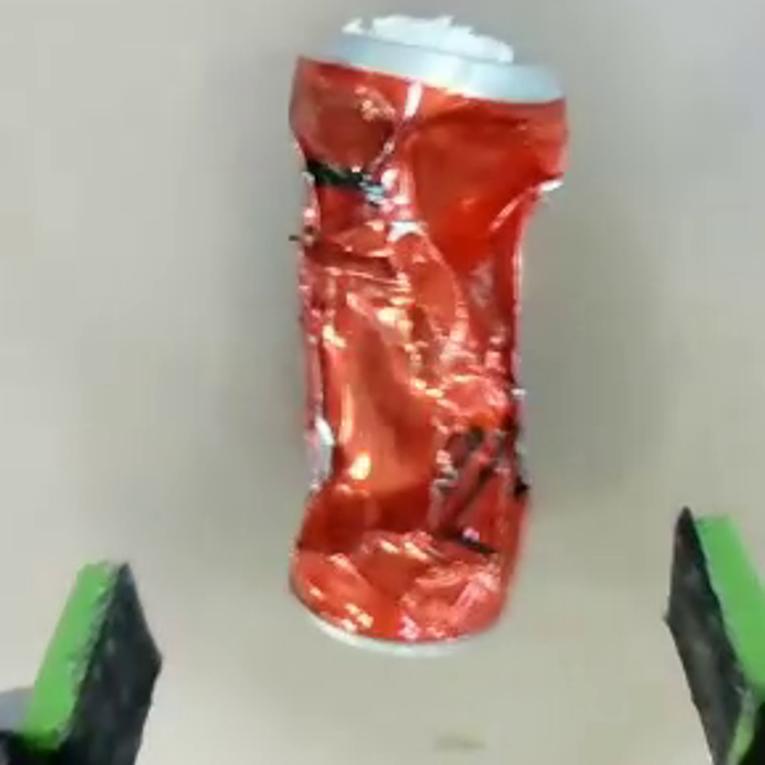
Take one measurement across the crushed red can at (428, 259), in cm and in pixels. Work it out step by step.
True size ≈ 12.5 cm
Endpoints: (428, 22), (428, 644)
Apparent size = 644 - 22 = 622 px
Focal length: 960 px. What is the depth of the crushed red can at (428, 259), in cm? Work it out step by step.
Depth = focal length * true size / apparent size = 960 * 12.5 / 622 = 19.3 cm
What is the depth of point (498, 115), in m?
0.17
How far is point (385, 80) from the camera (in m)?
0.17
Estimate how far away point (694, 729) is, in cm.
25.0
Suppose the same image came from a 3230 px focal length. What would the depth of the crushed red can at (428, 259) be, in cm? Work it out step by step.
Depth = focal length * true size / apparent size = 3230 * 12.5 / 622 = 64.9 cm
